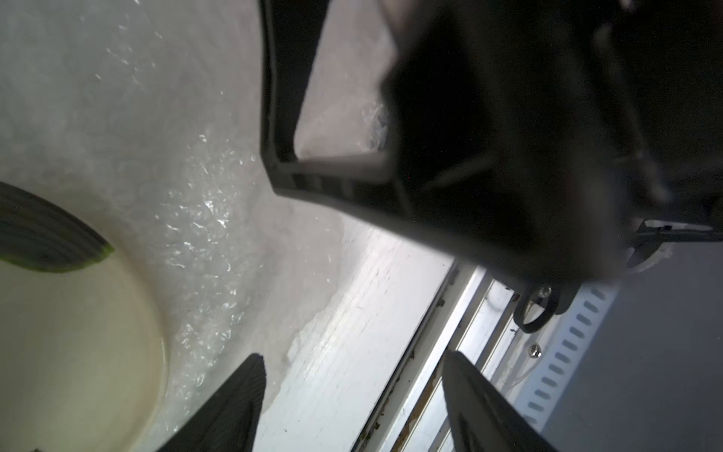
Quick check: how far is the cream plate seen at (78, 333) from pixel (66, 340) in cm?
About 0.6 cm.
Can you tell how far the cream plate seen at (78, 333) is from the camera in cm?
The depth is 12.8 cm.
Which is closest to the camera between pixel (635, 299) and pixel (66, 340)?
That's pixel (66, 340).
In this image, is pixel (371, 427) over 28 cm away from the camera? Answer yes or no.
no
Has pixel (260, 304) got more than 10 cm of space between it and the camera? Answer yes or no.
yes
Pixel (161, 419) is less than 30 cm from camera, true? Answer yes or no.
yes
Tell me the distance between pixel (161, 419) and pixel (260, 304). In cm, please.
Around 8.2 cm, point to point.
